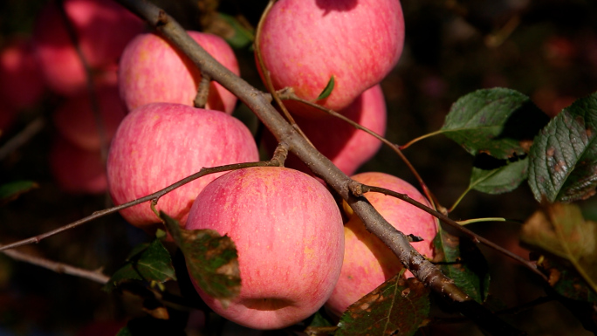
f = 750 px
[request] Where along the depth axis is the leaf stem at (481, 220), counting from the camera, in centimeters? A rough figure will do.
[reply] ~40 cm
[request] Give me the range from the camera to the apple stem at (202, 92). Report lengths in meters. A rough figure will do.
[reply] ~0.43 m
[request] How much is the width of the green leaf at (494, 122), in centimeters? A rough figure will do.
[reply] ~4 cm
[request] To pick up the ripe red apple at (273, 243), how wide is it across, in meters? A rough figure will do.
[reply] ~0.07 m
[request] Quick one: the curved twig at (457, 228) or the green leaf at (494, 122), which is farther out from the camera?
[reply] The green leaf
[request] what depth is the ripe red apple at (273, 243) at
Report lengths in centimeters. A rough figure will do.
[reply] ~34 cm
